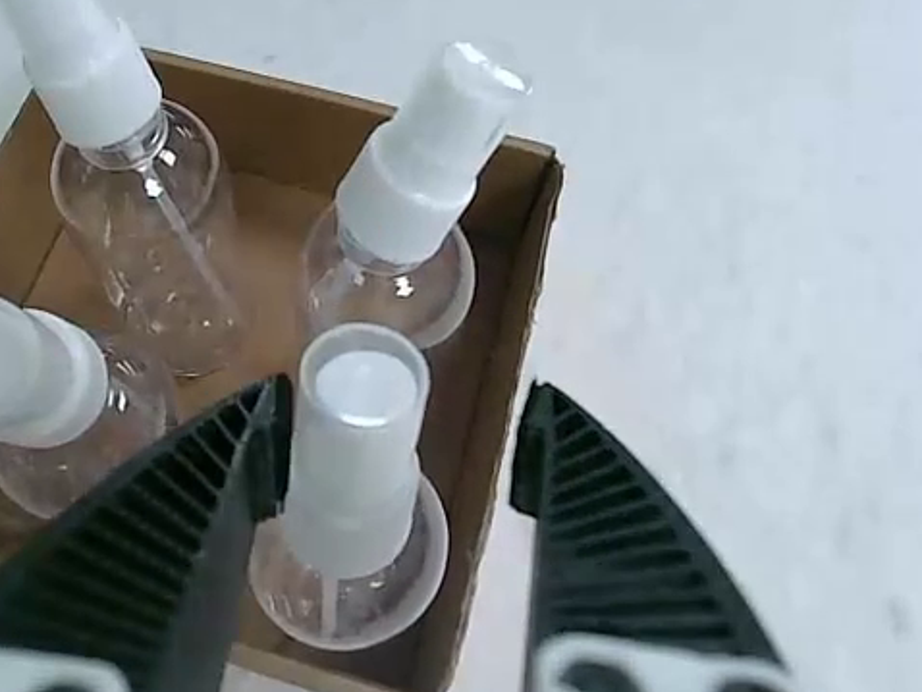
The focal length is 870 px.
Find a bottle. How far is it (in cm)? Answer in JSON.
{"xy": [141, 176], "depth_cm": 19.2}
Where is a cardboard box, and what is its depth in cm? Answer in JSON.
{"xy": [290, 137], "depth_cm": 27.7}
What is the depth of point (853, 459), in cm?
26.3
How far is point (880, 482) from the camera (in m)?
0.260
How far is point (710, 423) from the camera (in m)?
0.268
